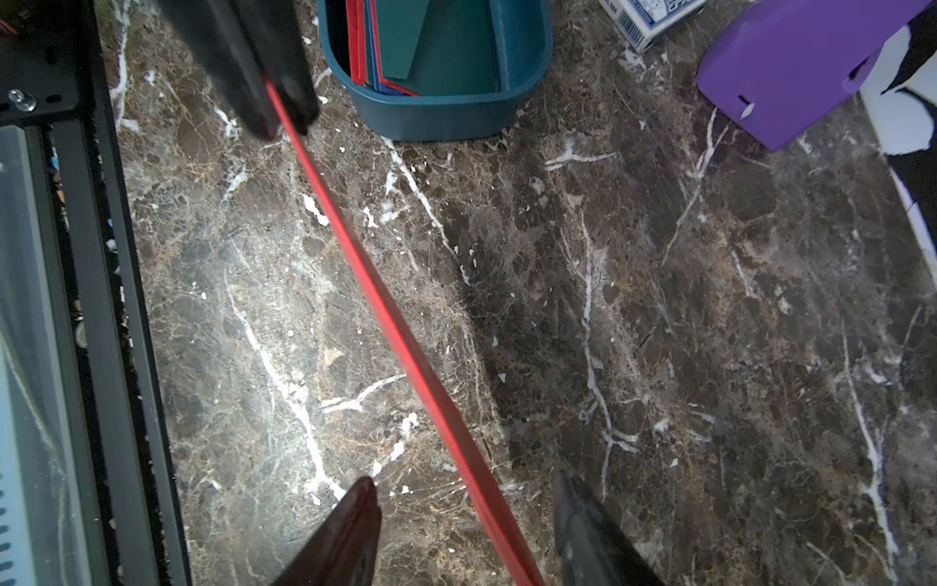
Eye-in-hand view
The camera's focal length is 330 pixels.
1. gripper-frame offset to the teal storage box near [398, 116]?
left by 5.0 centimeters, up by 9.3 centimeters and forward by 20.6 centimeters
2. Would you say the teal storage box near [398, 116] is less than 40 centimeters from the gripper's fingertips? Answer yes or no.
yes
